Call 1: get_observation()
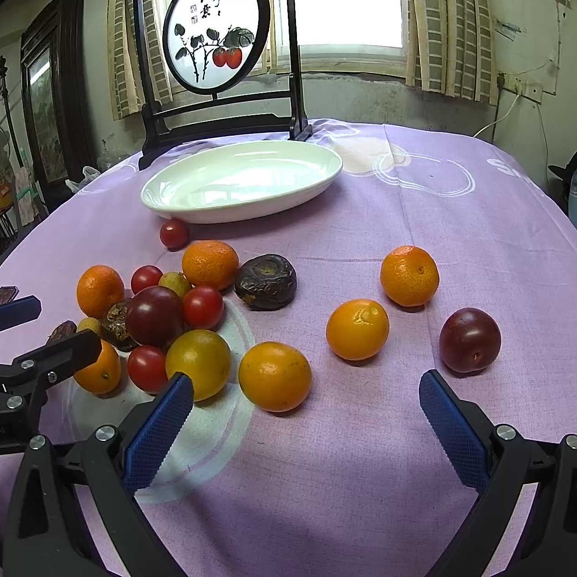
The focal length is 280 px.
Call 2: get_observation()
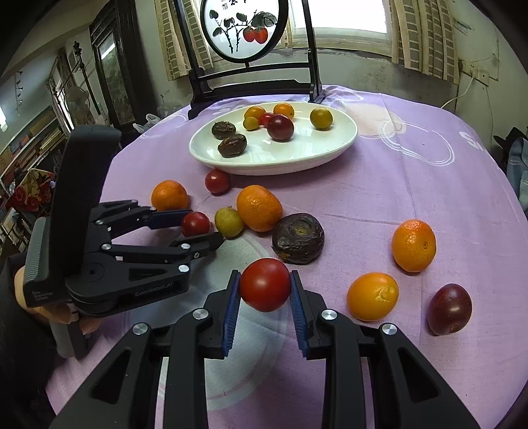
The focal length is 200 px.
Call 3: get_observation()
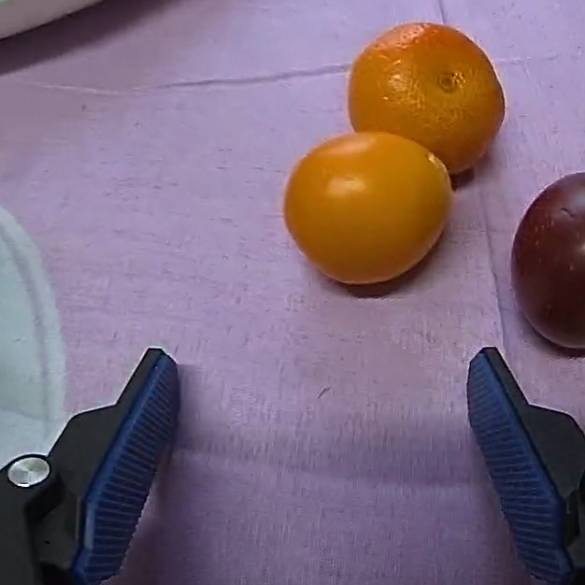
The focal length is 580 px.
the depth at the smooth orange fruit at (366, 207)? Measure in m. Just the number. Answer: 0.123
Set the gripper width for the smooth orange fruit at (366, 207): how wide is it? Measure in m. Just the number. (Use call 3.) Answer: 0.037
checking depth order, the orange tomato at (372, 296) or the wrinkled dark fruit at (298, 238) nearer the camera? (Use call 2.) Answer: orange tomato
